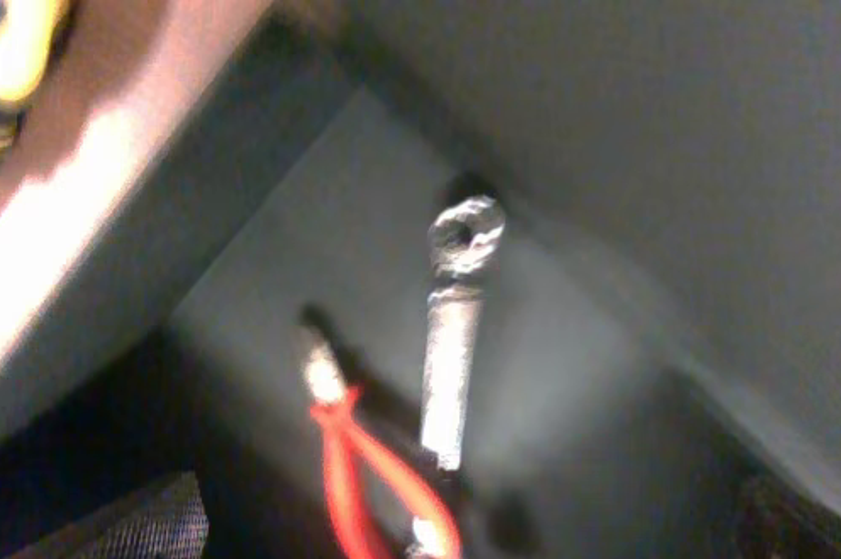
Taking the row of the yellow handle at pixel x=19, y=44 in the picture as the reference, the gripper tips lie below it.
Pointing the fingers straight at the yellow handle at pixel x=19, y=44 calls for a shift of 5.6 inches to the left and 2.9 inches up.
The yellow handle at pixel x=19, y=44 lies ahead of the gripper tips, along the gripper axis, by 4.6 inches.
